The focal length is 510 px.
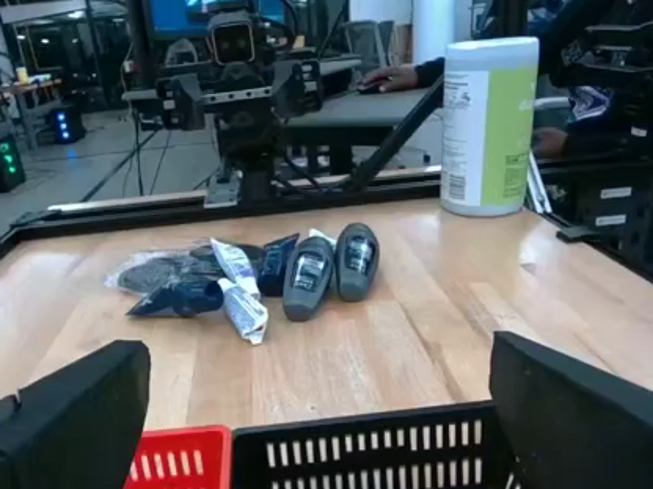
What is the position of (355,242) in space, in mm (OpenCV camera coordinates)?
(28, -2, 529)

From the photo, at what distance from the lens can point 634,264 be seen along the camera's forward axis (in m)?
0.54

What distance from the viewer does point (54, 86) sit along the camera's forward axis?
15.998 feet

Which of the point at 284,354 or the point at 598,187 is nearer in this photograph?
the point at 284,354

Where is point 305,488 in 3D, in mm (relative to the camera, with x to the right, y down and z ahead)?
(-12, 133, 273)

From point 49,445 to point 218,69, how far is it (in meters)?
0.55

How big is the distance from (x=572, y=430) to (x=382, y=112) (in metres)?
1.10

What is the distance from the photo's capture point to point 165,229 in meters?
0.72

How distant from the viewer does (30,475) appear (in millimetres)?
58

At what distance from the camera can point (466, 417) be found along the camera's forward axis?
26.7 cm

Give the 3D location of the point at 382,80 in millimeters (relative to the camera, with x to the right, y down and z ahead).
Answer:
(152, -461, 1470)

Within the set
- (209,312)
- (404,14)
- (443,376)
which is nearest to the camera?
(443,376)

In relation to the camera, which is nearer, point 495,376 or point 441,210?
point 495,376

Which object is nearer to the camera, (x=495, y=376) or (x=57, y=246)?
(x=495, y=376)

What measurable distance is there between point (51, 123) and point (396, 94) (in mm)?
4831

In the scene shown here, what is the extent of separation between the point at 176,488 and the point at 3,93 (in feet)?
17.36

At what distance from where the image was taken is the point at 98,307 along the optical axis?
1.679ft

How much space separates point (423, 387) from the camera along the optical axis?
0.37 metres

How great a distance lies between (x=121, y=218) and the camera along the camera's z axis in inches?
28.96

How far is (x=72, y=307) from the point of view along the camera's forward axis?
1.689 ft

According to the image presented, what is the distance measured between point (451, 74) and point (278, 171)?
310 millimetres

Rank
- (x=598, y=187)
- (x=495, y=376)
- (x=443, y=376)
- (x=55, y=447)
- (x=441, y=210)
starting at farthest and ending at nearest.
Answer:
(x=598, y=187) > (x=441, y=210) > (x=443, y=376) > (x=495, y=376) > (x=55, y=447)

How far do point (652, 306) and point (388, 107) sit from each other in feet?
2.72
